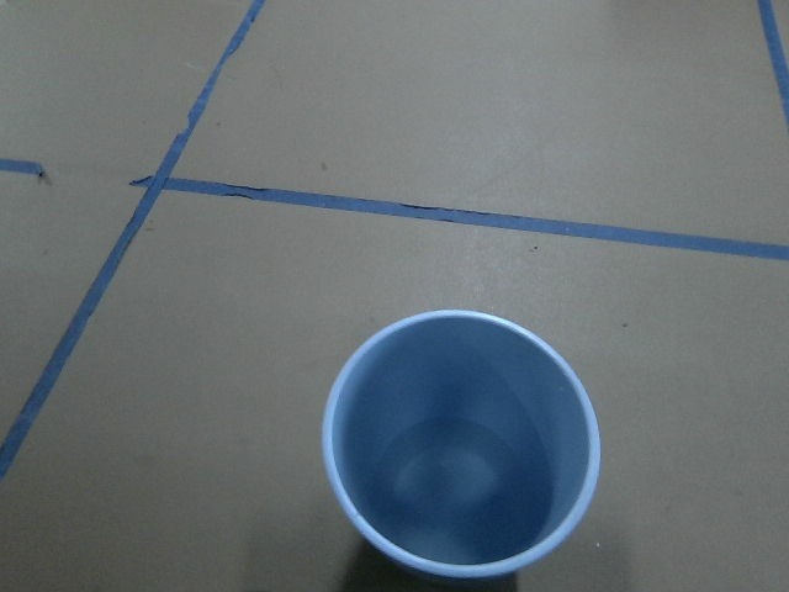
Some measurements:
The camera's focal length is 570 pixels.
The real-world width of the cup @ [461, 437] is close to 8 centimetres.
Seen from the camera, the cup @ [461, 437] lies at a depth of 25 centimetres.
